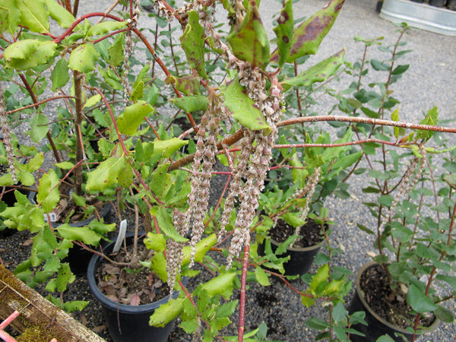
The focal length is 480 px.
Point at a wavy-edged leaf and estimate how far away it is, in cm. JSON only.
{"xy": [194, 44], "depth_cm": 54.7}
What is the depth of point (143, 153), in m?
0.71
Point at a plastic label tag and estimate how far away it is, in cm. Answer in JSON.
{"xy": [120, 235], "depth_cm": 101.7}
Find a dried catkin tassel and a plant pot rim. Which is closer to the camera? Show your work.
Dried catkin tassel: pixel (406, 183), depth ≈ 71.6 cm
Plant pot rim: pixel (112, 302), depth ≈ 97.2 cm
Compare the depths: 71.6 < 97.2
Closer: dried catkin tassel
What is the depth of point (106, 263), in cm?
107.5
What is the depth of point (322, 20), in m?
0.55
